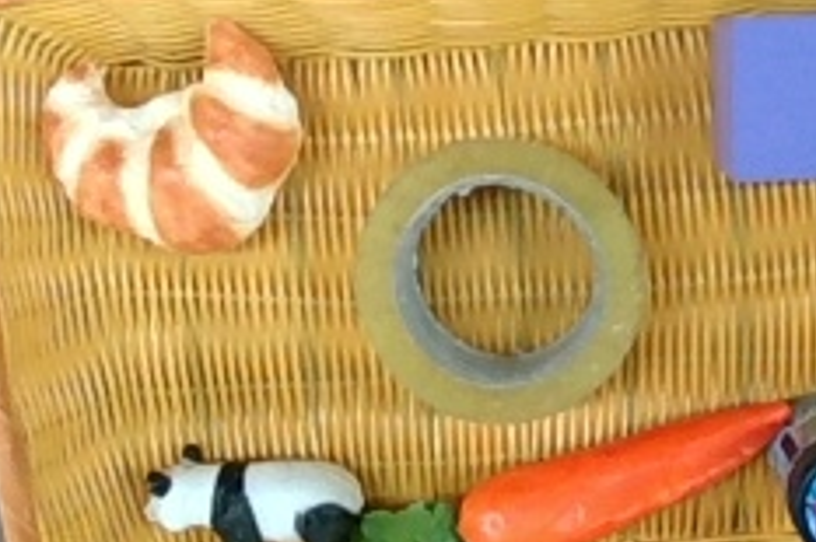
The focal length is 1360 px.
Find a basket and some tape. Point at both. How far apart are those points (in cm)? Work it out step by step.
Basket: pixel (124, 347), depth ≈ 57.5 cm
Tape: pixel (457, 379), depth ≈ 53.2 cm
Offset in the image plane ≈ 14.6 cm
Depth offset = 57.5 - 53.2 = 4.3 cm
Total distance = sqrt(offset in the image plane^2 + depth offset^2) = sqrt(14.6^2 + 4.3^2) = 15.2 cm
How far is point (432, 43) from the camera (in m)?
0.557
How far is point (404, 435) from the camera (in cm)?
58.2
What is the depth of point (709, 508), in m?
0.576
